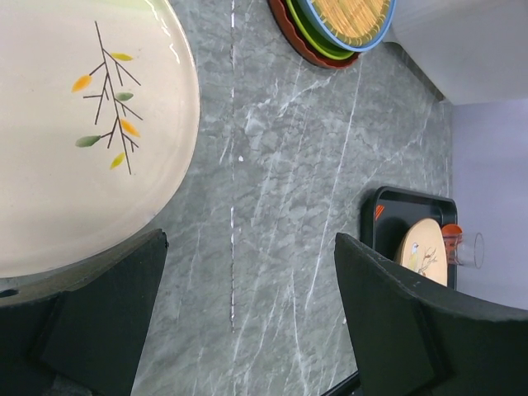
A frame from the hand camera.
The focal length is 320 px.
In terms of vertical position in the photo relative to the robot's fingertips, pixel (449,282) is further down.
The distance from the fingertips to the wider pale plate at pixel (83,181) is 109 millimetres.
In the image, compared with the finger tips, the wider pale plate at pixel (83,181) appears higher.
